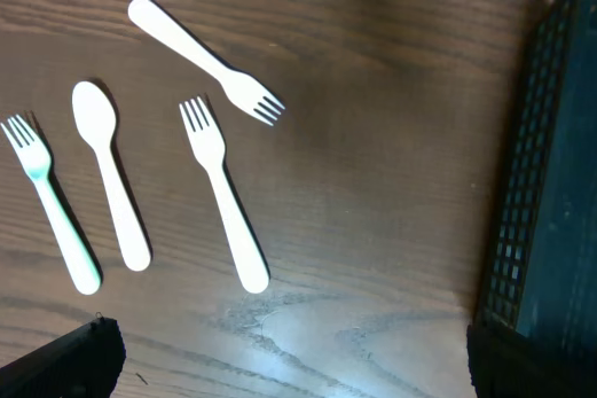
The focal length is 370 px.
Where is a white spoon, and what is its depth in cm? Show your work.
Location: (95, 116)
Opposite edges: (86, 81), (133, 269)
Size in pixels = √((133 - 86)² + (269 - 81)²) = 194 px
Physical size ≈ 16.3 cm
Depth = focal length × physical size / size in pixels = 370 × 16.3 / 194 = 31.1 cm
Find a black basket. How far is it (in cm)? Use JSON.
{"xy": [566, 298], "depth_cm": 27.7}
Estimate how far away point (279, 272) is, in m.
0.301
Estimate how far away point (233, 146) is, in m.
0.304
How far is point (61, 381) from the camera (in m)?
0.073
